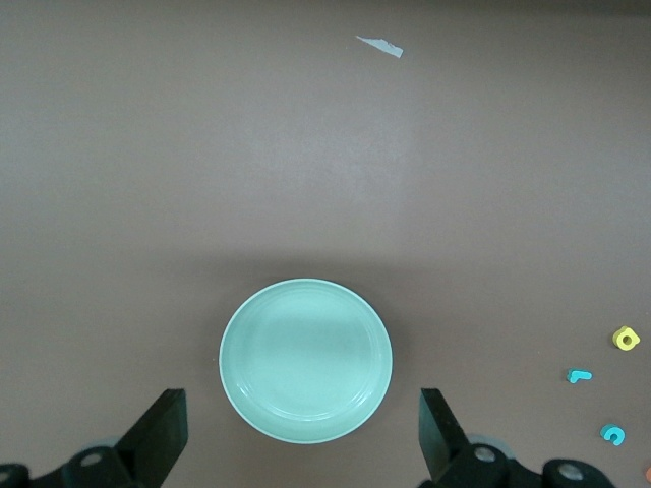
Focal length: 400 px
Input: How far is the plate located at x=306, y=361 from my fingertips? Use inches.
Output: around 12.5 in
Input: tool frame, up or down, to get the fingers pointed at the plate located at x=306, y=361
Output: down
